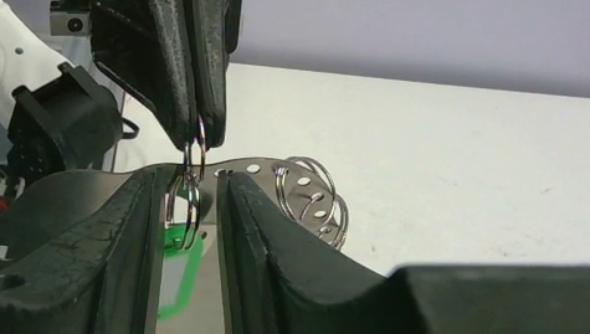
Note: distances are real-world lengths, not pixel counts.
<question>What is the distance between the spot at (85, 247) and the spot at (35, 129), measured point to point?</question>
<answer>Estimated: 349 mm.</answer>
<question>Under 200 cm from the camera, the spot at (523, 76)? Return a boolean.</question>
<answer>true</answer>
